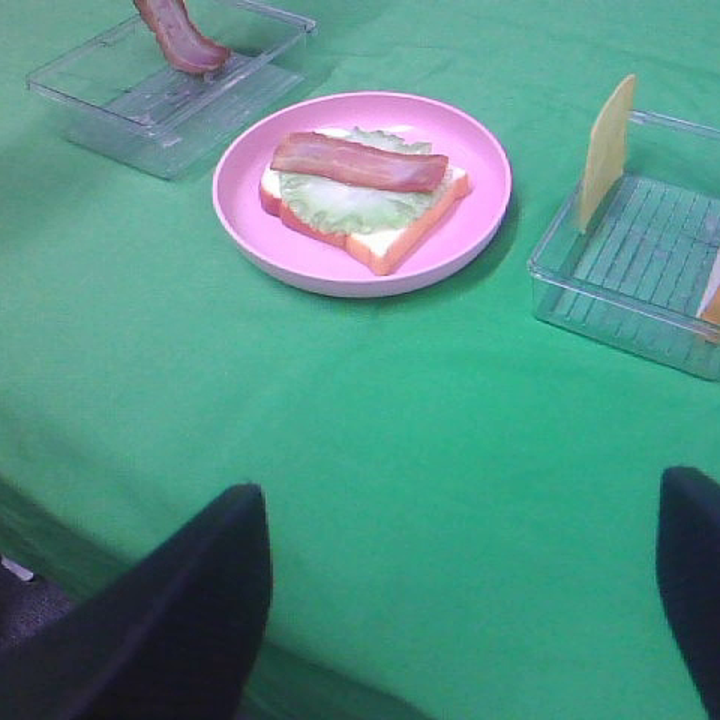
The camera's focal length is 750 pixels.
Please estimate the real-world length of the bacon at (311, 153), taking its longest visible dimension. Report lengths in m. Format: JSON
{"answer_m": 0.120}

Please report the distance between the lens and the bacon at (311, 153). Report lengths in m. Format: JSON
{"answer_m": 0.527}

